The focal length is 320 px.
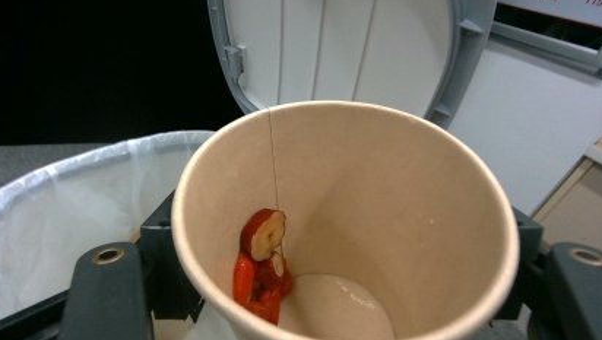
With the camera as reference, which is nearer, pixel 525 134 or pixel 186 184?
pixel 186 184

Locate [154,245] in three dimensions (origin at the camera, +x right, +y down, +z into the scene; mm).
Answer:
(-34, 17, 72)

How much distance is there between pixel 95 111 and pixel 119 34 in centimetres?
29.2

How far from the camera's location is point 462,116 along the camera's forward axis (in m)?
1.476

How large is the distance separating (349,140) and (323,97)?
12.6cm

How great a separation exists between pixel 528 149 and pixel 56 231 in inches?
58.80

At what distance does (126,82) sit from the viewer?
3.626 feet

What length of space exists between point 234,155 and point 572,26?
4.835ft

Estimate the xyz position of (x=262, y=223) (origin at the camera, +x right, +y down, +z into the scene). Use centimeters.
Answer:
(-1.3, 1.8, 10.5)

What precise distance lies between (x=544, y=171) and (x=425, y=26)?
1.367 m

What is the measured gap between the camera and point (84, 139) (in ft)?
3.789

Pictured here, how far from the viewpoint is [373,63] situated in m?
0.190

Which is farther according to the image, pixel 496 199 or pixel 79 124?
pixel 79 124

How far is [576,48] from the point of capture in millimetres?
1096

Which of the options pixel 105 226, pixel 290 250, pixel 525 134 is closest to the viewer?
pixel 290 250

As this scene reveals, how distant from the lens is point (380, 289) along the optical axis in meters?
0.137

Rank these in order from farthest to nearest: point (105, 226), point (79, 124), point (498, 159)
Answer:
point (498, 159), point (79, 124), point (105, 226)

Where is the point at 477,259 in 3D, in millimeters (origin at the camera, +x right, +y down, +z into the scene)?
(41, 21, 74)

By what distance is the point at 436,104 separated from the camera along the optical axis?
0.169 metres

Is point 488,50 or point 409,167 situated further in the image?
point 488,50

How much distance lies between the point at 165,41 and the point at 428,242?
1.207m

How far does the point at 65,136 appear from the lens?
1123mm

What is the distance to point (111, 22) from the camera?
0.991 m
